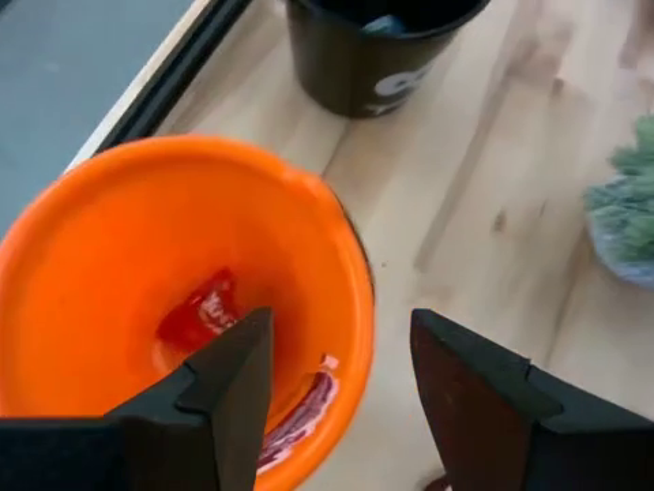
Question: Roughly how far is pixel <519, 253> from pixel <454, 199> in the actual scene?
Answer: 6.6 cm

Question: Is pixel <454, 199> nearer the camera than pixel <105, 217>, or is it the reverse?
Answer: Pixel <105, 217>

Question: Would you say pixel <258, 265> is behind pixel <271, 42>, depth-wise, from the camera's view? (Y/N)
Answer: N

Question: So how far is pixel <643, 66> from pixel <271, 42>?
Answer: 34.2 cm

Question: For this image, determine the depth of pixel <519, 253>.
Answer: 35.6 cm

Question: Which is closer: pixel <71, 57>, pixel <643, 66>?
Answer: Pixel <643, 66>

Question: If you measured straight from pixel <258, 265> to pixel <71, 57> with a ruler, what would you get?
Answer: 136.9 cm

